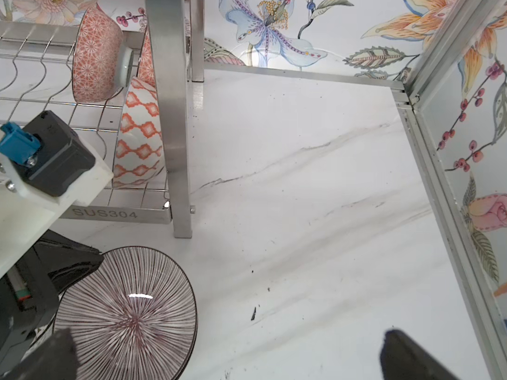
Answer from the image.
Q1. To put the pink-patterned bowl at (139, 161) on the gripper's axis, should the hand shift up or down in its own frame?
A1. Down.

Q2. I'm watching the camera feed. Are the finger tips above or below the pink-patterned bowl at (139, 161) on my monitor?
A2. Below.

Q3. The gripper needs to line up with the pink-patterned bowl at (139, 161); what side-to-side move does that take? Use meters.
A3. Left by 0.08 meters.

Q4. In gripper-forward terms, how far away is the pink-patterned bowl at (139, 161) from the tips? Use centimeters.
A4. Approximately 21 centimeters.

